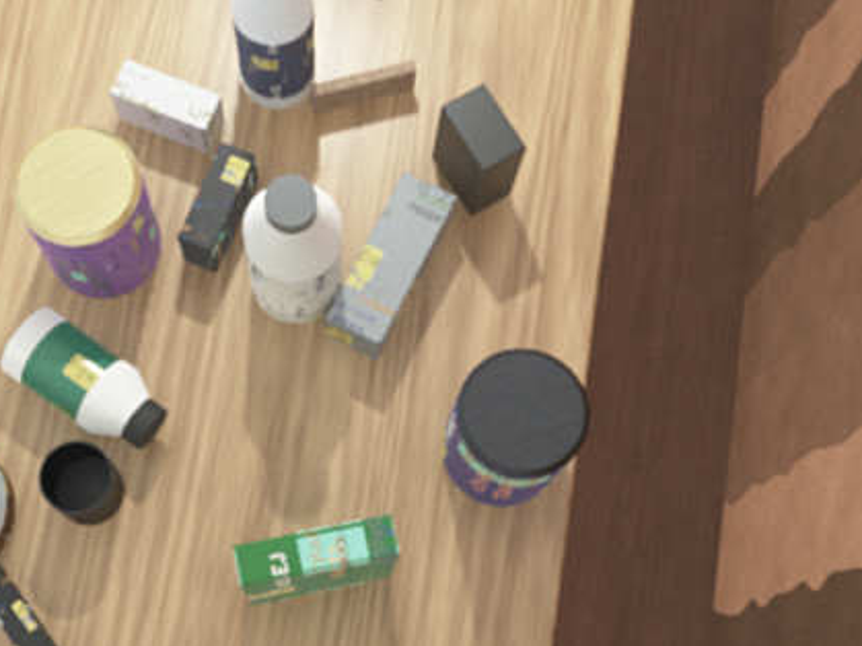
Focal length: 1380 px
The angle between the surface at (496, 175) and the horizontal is 89 degrees.
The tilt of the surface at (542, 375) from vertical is 90 degrees.
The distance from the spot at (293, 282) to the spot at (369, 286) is 2.5 in.
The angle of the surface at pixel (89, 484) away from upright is 90 degrees.
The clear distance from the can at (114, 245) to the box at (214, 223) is 0.6 in.
